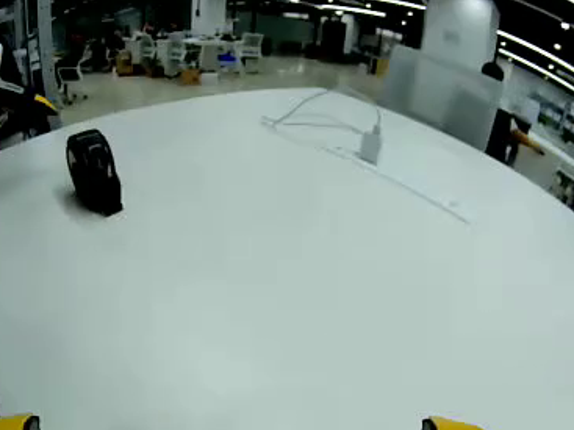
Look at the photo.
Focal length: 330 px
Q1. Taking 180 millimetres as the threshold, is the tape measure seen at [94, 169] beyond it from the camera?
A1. Yes.

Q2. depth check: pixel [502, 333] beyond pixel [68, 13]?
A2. No.

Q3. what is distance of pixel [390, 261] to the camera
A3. Approximately 320 millimetres.

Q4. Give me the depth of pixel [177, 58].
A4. Approximately 3953 millimetres.

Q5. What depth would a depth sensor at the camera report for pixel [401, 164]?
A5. Approximately 539 millimetres.

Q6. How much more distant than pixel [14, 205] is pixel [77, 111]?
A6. Approximately 2421 millimetres.

